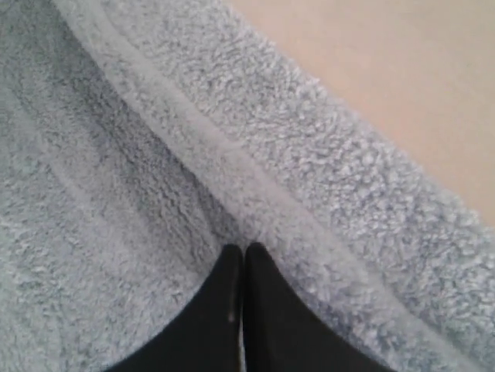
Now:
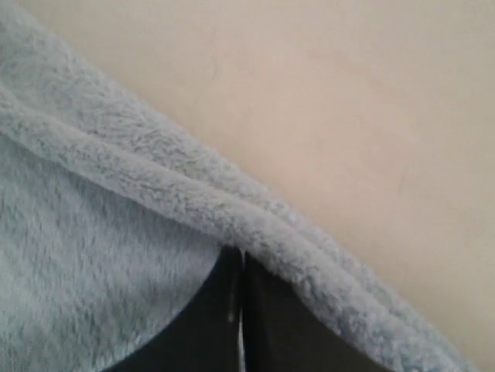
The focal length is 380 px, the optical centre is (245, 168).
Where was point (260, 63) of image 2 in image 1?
out of view
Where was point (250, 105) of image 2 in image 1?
out of view
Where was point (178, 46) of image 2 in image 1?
out of view
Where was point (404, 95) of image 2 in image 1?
out of view
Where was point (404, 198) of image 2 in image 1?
out of view
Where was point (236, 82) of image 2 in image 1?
out of view
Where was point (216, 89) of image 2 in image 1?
out of view
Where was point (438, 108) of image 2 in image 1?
out of view
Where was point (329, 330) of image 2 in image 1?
on the gripper
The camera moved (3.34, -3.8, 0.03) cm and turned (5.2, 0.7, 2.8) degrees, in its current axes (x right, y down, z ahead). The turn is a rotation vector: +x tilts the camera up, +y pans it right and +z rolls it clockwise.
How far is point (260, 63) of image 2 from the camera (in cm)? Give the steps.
Same point in image 1: out of view, so can't triangulate
Depth by eye ≈ 15.7 cm
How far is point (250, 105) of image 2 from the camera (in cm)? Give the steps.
Same point in image 1: out of view, so can't triangulate
Depth by eye ≈ 15.4 cm
